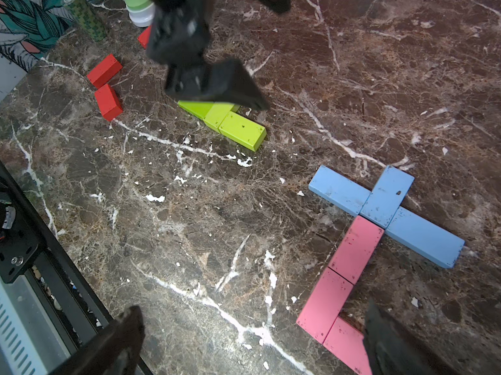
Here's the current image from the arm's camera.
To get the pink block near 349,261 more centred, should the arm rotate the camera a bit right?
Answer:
yes
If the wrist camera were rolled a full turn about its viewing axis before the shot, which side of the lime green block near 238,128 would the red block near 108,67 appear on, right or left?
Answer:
left
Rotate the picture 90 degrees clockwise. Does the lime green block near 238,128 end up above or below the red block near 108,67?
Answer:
below
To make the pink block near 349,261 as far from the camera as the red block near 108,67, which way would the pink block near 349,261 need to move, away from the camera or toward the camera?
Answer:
away from the camera
